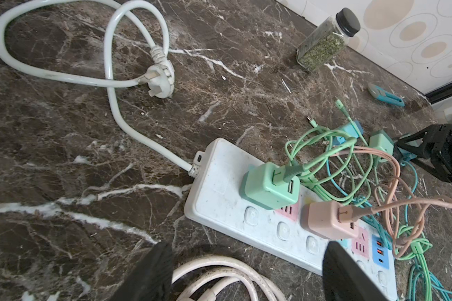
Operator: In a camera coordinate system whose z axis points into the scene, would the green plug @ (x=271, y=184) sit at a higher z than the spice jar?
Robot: no
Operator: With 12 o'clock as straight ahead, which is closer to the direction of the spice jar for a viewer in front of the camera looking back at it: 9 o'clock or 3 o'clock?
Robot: 9 o'clock
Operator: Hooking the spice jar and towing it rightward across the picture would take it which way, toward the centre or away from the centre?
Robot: away from the centre
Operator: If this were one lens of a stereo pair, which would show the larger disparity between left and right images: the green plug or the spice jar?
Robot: the green plug
